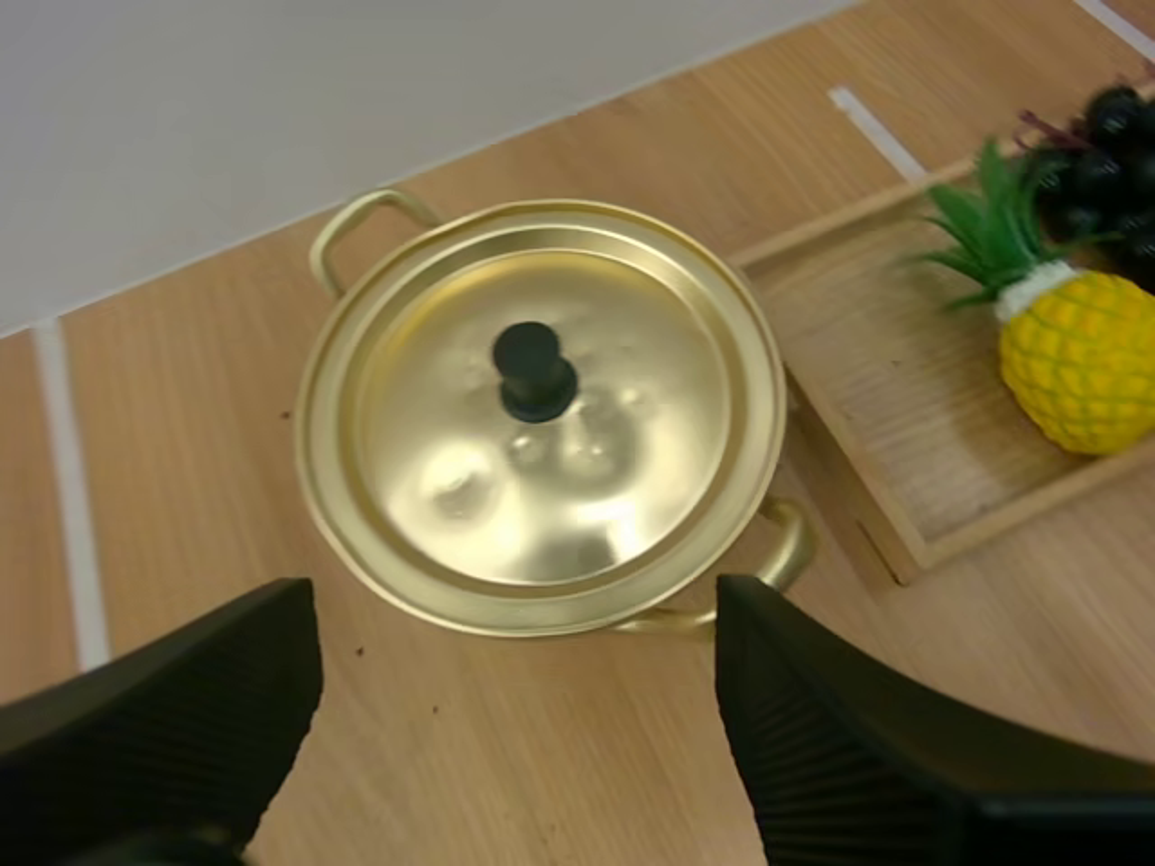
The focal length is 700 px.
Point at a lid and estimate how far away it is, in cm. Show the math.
Position in the image: (542, 423)
Edge pixels: (298, 418), (782, 418)
Size in pixels = 782 − 298 = 484 px
Actual size ≈ 16.8 cm
Depth = focal length × actual size ÷ size in pixels = 700 × 16.8 ÷ 484 = 24.3 cm
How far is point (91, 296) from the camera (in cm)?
36.9
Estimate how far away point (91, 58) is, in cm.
27.8
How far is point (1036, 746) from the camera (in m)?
0.061
